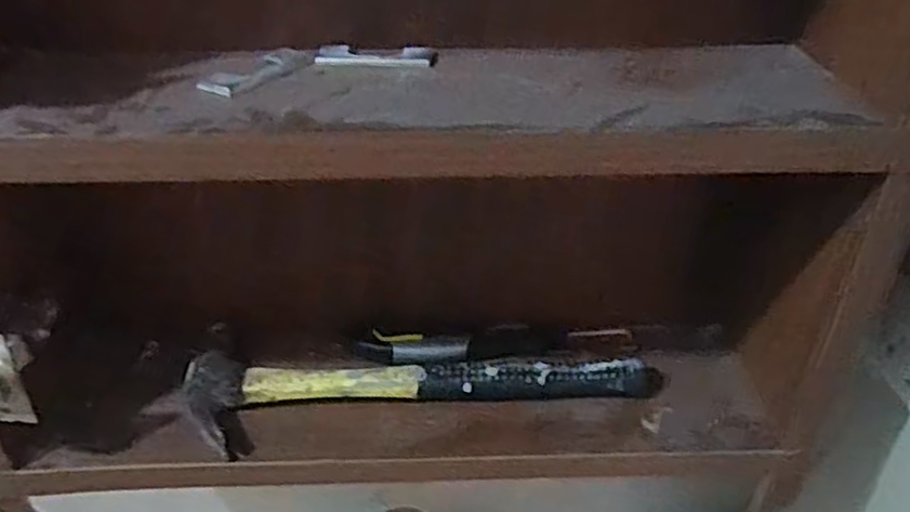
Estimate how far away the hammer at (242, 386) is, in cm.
48.6
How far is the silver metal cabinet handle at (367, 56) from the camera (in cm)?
41.6
